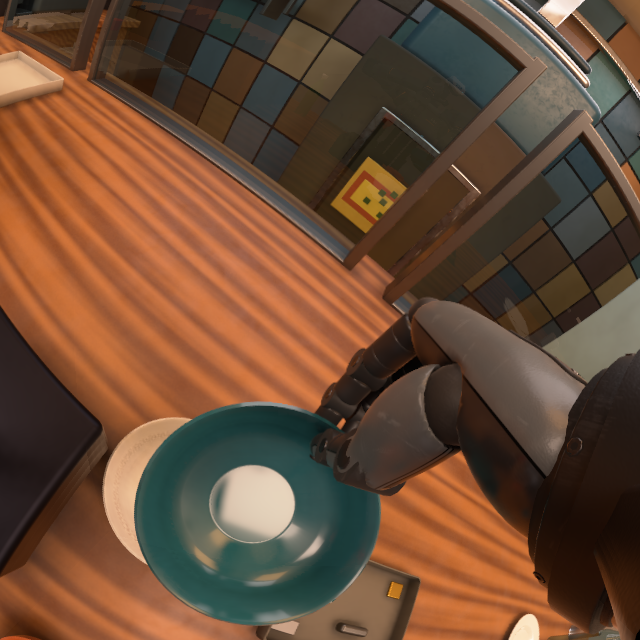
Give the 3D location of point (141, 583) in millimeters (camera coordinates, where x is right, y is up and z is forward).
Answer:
(-194, -286, 215)

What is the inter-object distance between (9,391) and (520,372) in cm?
34.6

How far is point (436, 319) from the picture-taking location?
106mm

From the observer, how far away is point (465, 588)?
1.327 ft

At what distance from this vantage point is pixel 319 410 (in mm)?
171

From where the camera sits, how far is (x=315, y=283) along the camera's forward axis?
2.108 ft

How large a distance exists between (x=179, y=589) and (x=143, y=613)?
0.743ft

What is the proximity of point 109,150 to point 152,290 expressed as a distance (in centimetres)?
40.8

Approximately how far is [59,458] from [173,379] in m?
0.203

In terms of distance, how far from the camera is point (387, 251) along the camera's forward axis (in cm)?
196.0

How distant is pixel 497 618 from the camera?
383mm

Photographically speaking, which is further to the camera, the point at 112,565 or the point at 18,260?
the point at 18,260

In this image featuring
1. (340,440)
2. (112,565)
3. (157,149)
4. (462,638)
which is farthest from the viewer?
(157,149)

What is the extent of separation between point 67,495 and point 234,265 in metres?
0.448

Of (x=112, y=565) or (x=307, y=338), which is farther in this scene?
(x=307, y=338)

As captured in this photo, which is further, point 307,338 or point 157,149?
point 157,149

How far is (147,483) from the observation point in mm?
124

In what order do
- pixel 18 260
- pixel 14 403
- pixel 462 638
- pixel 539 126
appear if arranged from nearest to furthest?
1. pixel 14 403
2. pixel 18 260
3. pixel 462 638
4. pixel 539 126

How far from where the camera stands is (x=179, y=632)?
0.197 metres

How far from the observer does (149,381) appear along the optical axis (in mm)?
357

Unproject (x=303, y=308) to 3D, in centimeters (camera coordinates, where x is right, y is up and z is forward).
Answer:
(-3.1, 2.1, 58.4)

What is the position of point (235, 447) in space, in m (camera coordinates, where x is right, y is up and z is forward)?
(-0.052, -0.078, 0.177)

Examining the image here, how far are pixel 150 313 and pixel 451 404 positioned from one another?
1.424 ft
